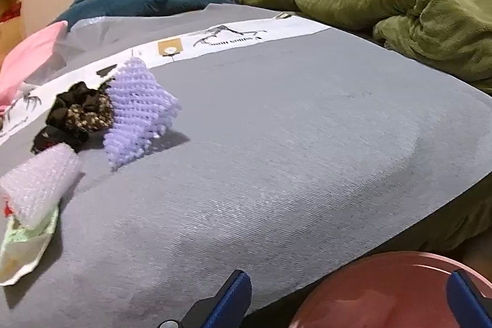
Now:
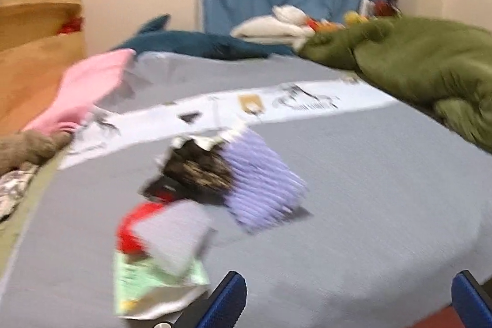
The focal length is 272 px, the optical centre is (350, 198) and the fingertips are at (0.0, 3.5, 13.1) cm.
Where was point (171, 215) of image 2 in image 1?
[37, 162]
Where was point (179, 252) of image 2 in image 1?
[34, 201]
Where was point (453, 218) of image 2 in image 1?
[378, 131]
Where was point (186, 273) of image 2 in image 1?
[44, 227]
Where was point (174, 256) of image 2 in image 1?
[29, 206]
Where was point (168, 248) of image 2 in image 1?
[24, 199]
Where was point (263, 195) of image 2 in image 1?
[133, 124]
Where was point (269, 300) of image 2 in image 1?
[113, 250]
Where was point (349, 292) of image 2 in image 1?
[208, 232]
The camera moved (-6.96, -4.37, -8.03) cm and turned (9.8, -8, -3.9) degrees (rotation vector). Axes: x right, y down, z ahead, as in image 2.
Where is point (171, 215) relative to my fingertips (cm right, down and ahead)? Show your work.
In image 1: (37, 162)
Lens distortion: too large to triangulate
Estimated depth ≈ 22.6 cm
Right of the camera ≈ -17.6 cm
Down from the camera ≈ 1.7 cm
From the fingertips = (right, down, depth) − fingertips = (-17.6, 1.7, 22.6) − (0.0, 3.5, 13.1) = (-17.6, -1.8, 9.5) cm
Is that point where the fingertips would close? no
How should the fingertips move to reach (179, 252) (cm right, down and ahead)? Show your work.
In image 1: (34, 201)
Lens distortion: too large to triangulate
Estimated depth ≈ 20.4 cm
Right of the camera ≈ -15.2 cm
Down from the camera ≈ 4.8 cm
From the fingertips = (right, down, depth) − fingertips = (-15.2, 4.8, 20.4) − (0.0, 3.5, 13.1) = (-15.2, 1.3, 7.3) cm
Is that point where the fingertips would close? no
